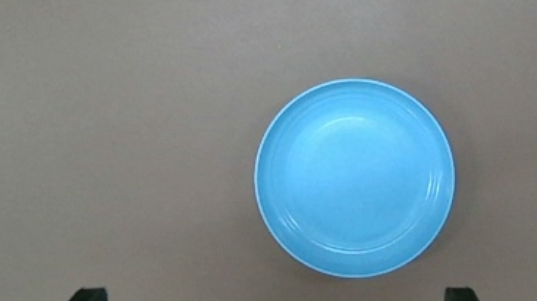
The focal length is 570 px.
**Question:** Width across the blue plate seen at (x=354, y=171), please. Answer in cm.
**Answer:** 19.5 centimetres.

